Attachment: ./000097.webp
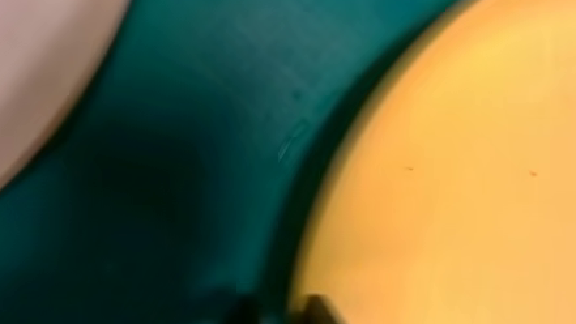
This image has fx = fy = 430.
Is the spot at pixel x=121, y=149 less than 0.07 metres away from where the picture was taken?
No.
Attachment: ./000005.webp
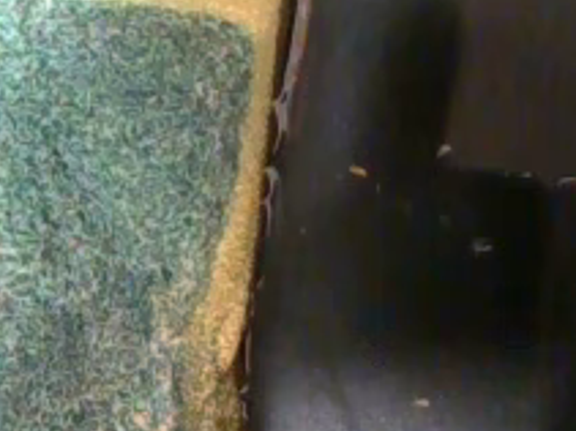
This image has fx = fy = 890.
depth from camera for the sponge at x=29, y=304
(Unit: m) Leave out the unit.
0.089
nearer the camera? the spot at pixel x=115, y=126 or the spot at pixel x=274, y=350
spot at pixel x=115, y=126
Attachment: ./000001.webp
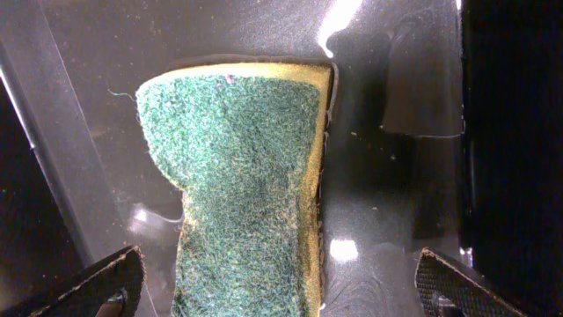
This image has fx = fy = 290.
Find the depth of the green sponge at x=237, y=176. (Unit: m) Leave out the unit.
0.094
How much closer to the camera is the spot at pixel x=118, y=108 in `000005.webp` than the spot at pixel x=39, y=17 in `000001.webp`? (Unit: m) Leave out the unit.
0.022
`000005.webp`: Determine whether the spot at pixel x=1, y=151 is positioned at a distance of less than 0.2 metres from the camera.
Yes.
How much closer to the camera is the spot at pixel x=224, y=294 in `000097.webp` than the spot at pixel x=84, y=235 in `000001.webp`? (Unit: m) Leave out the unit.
0.038
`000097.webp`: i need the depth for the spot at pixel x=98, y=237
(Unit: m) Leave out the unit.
0.094
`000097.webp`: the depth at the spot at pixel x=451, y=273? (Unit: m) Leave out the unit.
0.109
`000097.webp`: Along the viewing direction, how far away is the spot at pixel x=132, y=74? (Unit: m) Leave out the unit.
0.092
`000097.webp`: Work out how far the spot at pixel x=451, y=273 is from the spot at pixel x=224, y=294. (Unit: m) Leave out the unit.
0.058
